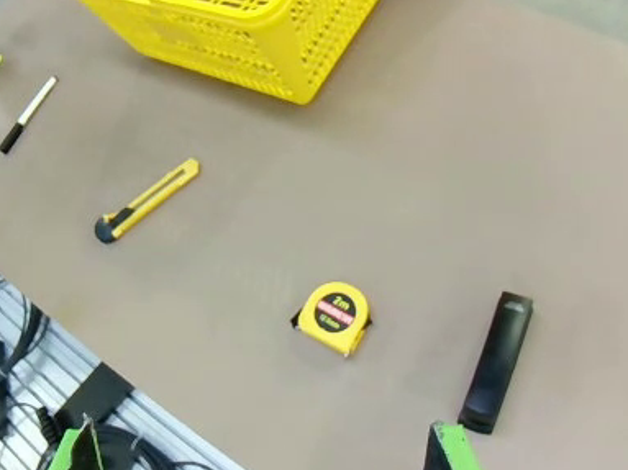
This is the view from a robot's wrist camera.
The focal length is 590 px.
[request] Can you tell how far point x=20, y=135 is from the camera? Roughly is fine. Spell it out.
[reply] seventy-eight centimetres
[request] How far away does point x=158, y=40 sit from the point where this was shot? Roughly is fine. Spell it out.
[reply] sixty-six centimetres
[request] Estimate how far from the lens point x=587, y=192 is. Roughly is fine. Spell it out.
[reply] fifty-five centimetres
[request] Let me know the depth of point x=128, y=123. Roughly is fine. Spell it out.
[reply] seventy-three centimetres
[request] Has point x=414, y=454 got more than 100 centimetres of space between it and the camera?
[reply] nope
